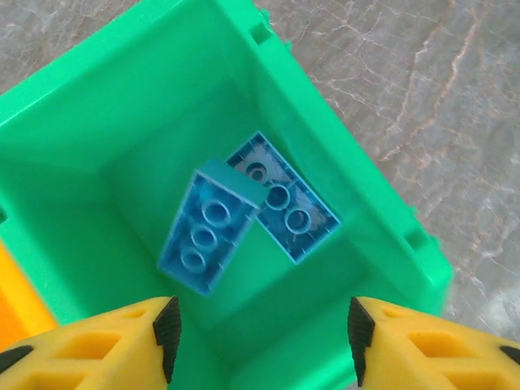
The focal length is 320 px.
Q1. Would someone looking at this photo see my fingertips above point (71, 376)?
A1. Yes.

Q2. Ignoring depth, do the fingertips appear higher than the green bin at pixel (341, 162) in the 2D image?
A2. No.

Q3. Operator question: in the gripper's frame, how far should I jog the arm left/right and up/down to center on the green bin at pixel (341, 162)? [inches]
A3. 1.0 in to the right, then 1.3 in up.

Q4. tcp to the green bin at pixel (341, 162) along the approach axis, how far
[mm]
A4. Approx. 34 mm.

